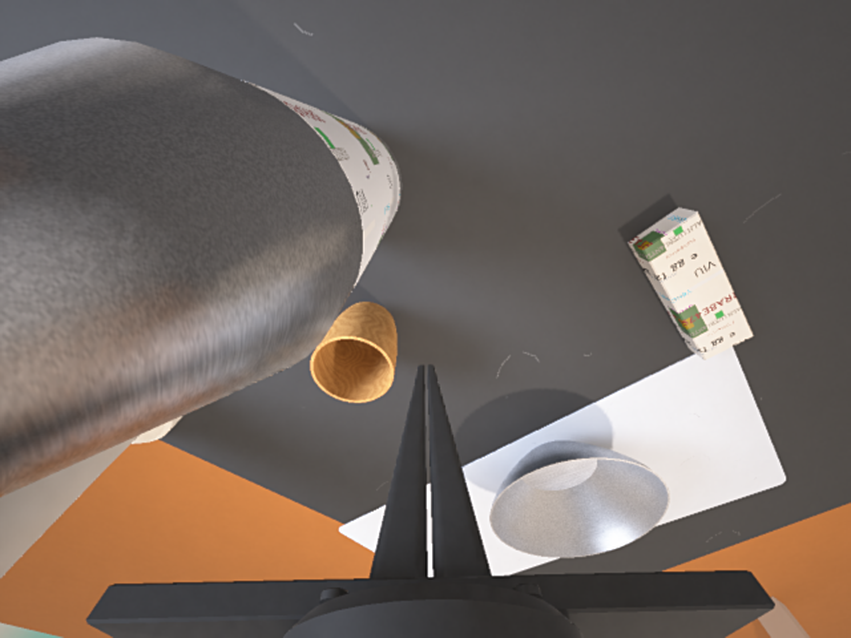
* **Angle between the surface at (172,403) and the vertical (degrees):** 23
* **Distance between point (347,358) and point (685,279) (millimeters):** 213
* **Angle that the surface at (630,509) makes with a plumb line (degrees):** 36
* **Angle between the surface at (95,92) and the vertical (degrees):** 24
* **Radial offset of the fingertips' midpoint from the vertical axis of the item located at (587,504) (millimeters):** 207
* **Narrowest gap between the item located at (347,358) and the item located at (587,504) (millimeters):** 124
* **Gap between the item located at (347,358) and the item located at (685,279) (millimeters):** 150
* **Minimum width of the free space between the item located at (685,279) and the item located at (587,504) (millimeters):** 83
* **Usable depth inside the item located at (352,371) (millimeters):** 48
